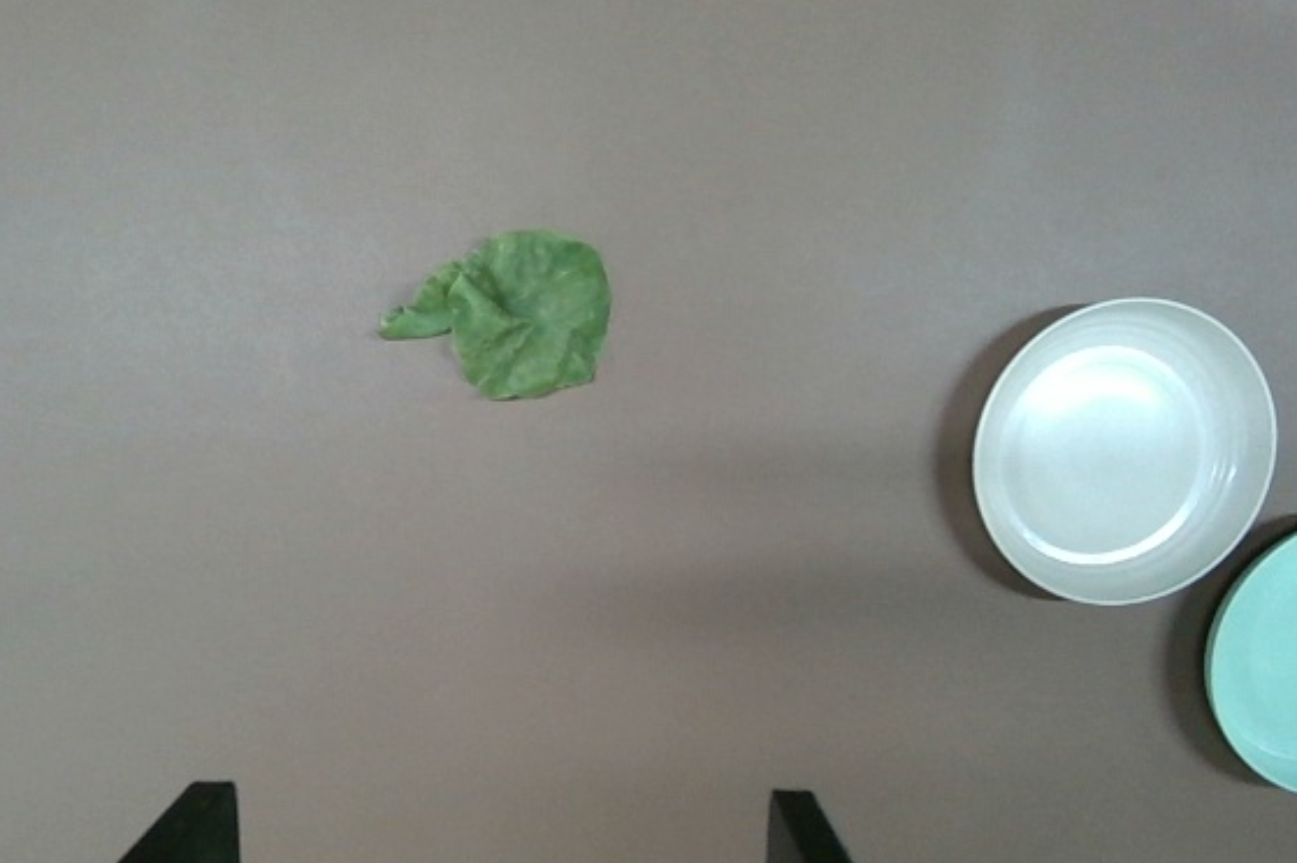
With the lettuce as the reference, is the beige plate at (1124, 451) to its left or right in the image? right
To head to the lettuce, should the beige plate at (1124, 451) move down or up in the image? up
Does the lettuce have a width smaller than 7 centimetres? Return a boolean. false
